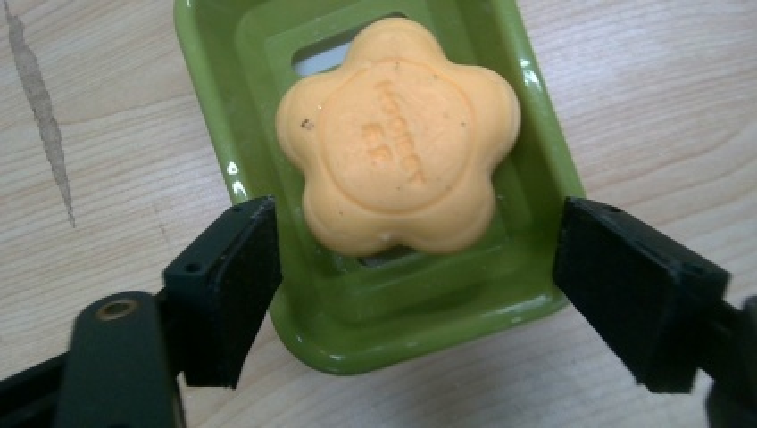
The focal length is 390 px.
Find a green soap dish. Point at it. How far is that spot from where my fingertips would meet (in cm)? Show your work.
Where the fingertips would meet: at (413, 221), depth ≈ 11.2 cm
Green soap dish: at (366, 312), depth ≈ 13.0 cm
Ahead = object depth − fingertip depth = 13.0 − 11.2 = 1.8 cm
Right of the fingertips ≈ -1.4 cm
Down from the fingertips ≈ 3.1 cm
Total distance = √(ahead² + right² + down²) = √(1.8² + (-1.4)² + 3.1²) = 3.8 cm
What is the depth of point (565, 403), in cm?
13.6
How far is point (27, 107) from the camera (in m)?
0.155
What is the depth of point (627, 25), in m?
0.133
